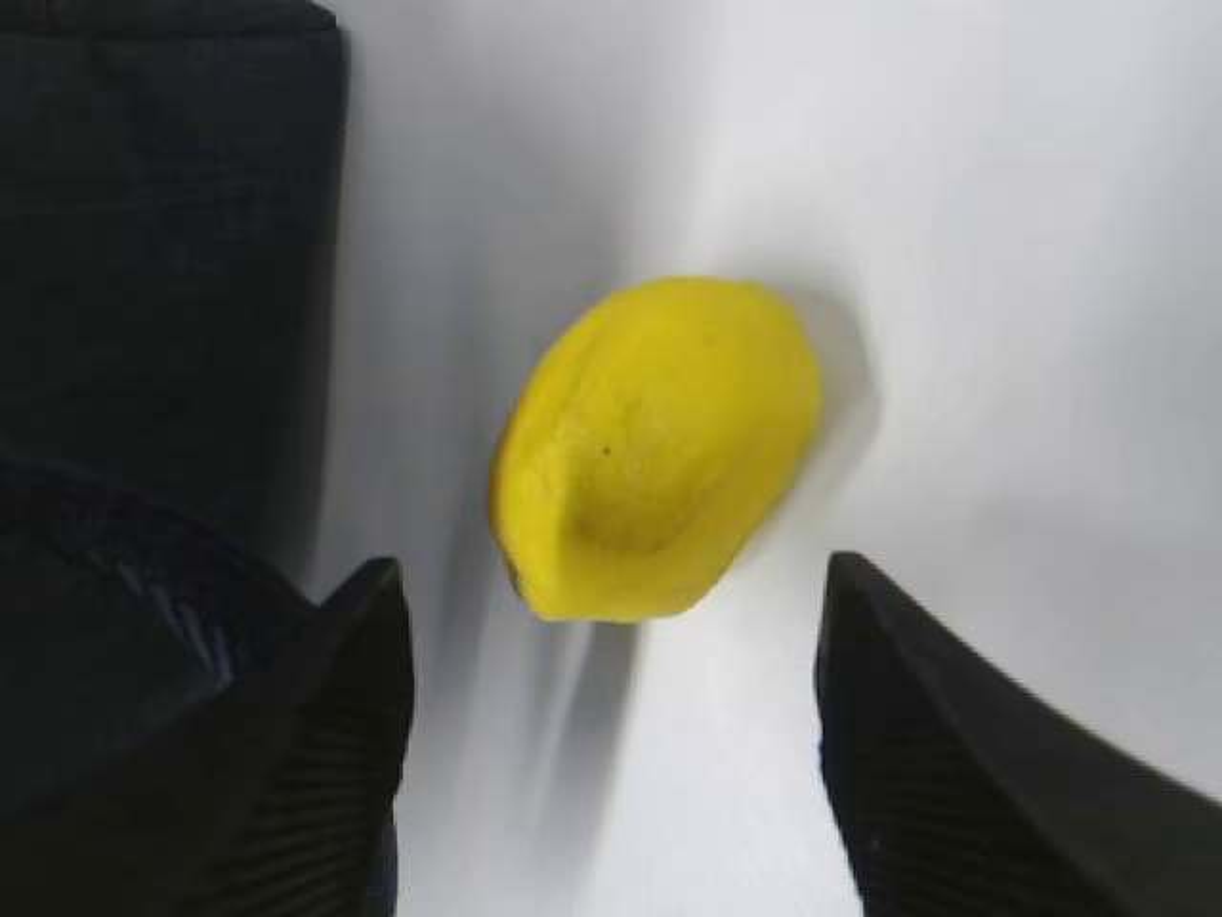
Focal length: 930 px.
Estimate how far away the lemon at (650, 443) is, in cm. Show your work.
True span ≈ 6.5 cm
Opposite edges: (527, 604), (768, 291)
Span in pixels = √((768 - 527)² + (604 - 291)²) = 395 px
Distance from the camera = focal length × true span / span in pixels = 930 × 6.5 / 395 = 15.3 cm
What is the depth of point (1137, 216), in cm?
15.1
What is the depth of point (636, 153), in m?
0.193
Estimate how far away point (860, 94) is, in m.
0.171
